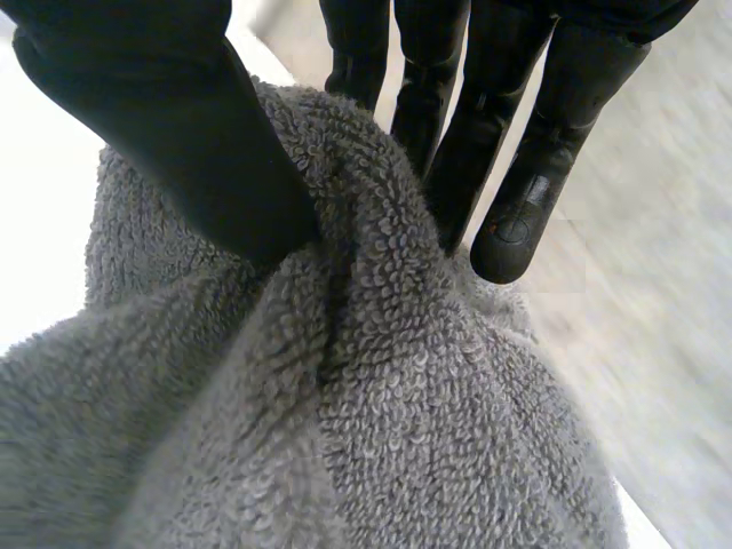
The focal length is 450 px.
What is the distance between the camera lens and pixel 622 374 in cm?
56.4

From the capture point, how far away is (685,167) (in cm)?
52.2

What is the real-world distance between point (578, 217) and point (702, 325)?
0.615ft

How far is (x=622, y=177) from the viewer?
21.93 inches

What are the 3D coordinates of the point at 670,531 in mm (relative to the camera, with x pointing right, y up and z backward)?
(374, -316, -541)

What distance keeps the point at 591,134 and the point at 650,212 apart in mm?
122

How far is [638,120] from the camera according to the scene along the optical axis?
54.6 cm

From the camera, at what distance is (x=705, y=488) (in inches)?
20.55

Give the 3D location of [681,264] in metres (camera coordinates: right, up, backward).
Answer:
(0.377, 0.007, -0.528)

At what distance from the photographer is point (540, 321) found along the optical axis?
61.5cm

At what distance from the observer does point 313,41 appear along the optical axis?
814 mm

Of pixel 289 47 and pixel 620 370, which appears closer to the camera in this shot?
pixel 620 370

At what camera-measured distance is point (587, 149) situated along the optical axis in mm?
578

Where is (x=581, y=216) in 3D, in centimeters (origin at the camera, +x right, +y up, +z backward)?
(28.6, 7.0, -58.4)

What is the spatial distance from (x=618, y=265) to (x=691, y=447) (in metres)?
0.229

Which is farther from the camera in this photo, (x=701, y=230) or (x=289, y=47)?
(x=289, y=47)

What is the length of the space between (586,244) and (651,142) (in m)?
0.141

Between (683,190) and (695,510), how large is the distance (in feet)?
1.240

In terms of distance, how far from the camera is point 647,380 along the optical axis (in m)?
0.549

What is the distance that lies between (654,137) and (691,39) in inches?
4.43

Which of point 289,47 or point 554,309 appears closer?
point 554,309
